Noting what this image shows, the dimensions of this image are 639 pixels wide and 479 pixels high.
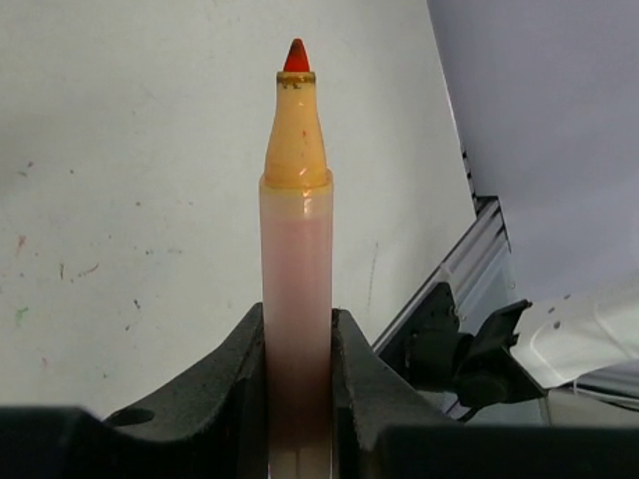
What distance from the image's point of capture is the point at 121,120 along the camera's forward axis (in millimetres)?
336

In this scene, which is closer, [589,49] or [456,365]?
[456,365]

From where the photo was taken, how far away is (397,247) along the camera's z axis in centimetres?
57.3

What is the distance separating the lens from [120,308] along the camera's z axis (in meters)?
0.334

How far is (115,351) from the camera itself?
0.332m

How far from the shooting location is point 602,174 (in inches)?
26.00

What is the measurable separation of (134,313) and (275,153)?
0.271 meters

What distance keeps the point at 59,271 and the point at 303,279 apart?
9.75 inches

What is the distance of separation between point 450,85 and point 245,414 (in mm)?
693

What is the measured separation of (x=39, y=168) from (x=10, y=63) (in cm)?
5.6

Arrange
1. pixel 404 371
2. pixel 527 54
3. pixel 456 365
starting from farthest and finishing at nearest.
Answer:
1. pixel 527 54
2. pixel 404 371
3. pixel 456 365

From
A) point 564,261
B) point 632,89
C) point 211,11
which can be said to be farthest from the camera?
point 564,261

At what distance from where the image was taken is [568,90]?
0.633 m

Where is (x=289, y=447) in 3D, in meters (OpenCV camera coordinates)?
(-0.007, 0.045, 0.117)

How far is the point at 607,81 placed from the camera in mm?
605

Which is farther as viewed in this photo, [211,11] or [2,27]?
[211,11]

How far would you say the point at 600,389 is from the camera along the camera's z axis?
771 millimetres

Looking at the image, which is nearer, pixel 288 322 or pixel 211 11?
pixel 288 322

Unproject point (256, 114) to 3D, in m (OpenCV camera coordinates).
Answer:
(-0.048, -0.096, 0.420)

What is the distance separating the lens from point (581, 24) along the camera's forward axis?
1.938 ft

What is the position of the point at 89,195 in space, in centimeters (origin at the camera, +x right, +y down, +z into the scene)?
(-13.5, -2.6, 32.0)

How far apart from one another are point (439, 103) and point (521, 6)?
0.139 m

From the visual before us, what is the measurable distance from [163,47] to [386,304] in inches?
12.81
